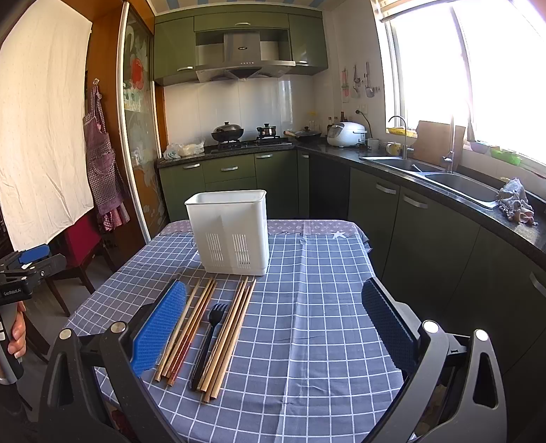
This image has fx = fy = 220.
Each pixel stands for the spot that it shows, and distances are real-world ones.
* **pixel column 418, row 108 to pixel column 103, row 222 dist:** 237 centimetres
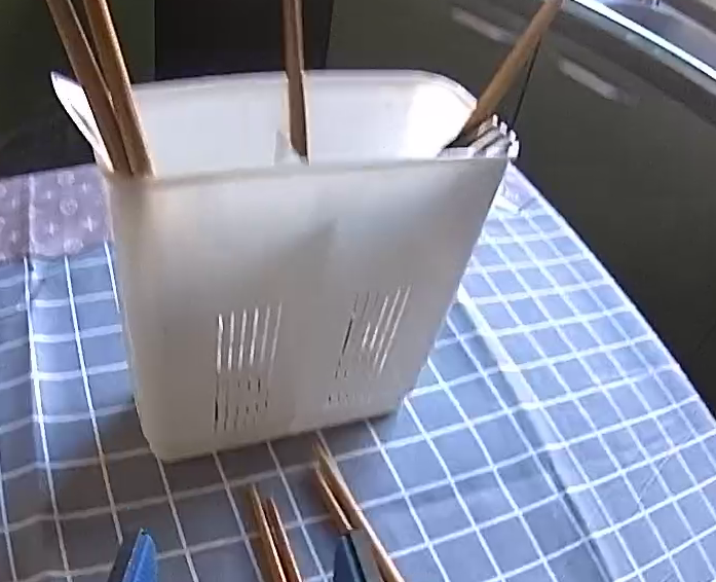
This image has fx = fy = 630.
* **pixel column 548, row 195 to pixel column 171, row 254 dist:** 83 centimetres
